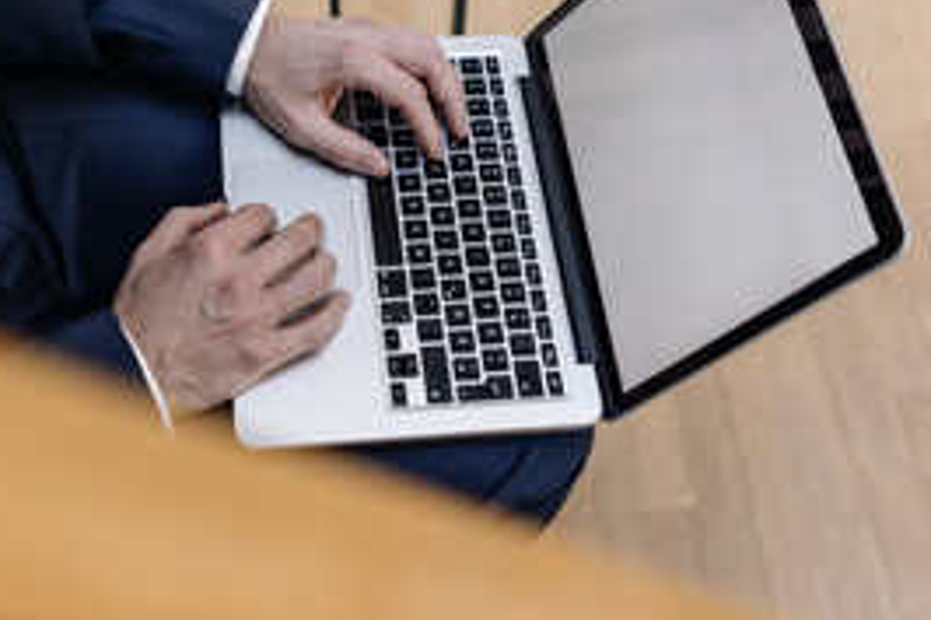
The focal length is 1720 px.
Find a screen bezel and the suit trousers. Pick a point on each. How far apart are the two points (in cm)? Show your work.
Screen bezel: pixel (827, 89), depth ≈ 97.5 cm
Suit trousers: pixel (176, 166), depth ≈ 117.8 cm
Gap in the image plane ≈ 39.3 cm
Depth gap = 117.8 - 97.5 = 20.3 cm
Straight-line distance = sqrt(gap in the image plane^2 + depth gap^2) = sqrt(39.3^2 + 20.3^2) = 44.2 cm
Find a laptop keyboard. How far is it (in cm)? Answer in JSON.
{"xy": [460, 260], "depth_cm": 111.6}
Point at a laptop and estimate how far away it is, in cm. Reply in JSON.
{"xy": [586, 194], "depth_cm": 111.6}
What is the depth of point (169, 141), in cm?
118.4
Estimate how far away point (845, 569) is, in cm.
131.5
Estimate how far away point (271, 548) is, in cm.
43.7
